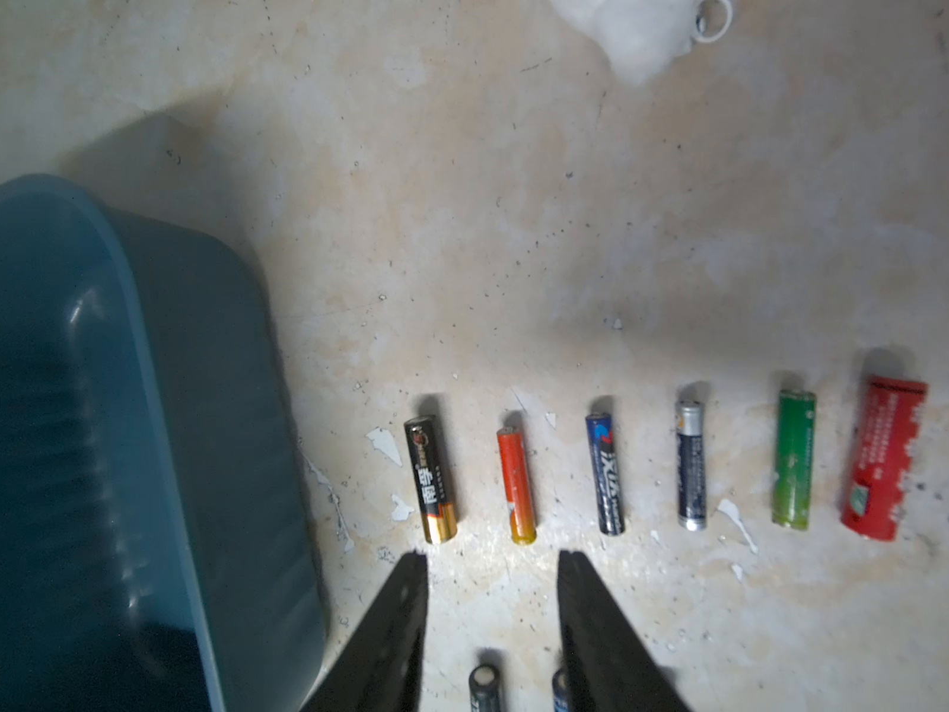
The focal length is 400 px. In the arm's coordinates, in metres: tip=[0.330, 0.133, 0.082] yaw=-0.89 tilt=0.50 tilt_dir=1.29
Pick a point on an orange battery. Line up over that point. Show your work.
Orange battery: at (516, 483)
Spot straight below the gripper: (540, 471)
Gap right in the image: about -0.008 m
Gap up in the image: about -0.002 m
Image right, in the arm's axes = (cos(yaw), sin(yaw)) = (cos(-0.89), sin(-0.89)) = (0.629, -0.777)
Image up, in the arm's axes = (-sin(yaw), cos(yaw)) = (0.777, 0.629)
Move = gap right * image right + gap up * image up = -0.008 * (0.629, -0.777) + (-0.002) * (0.777, 0.629) = (-0.007, 0.005) m
Target = tip + move = (0.330, 0.133) + (-0.007, 0.005) = (0.323, 0.138) m
Distance to move = sqrt((-0.007)^2 + 0.005^2) = 0.009 m
Already lined up (within 0.02 m)? 0.009 < 0.02, so yes
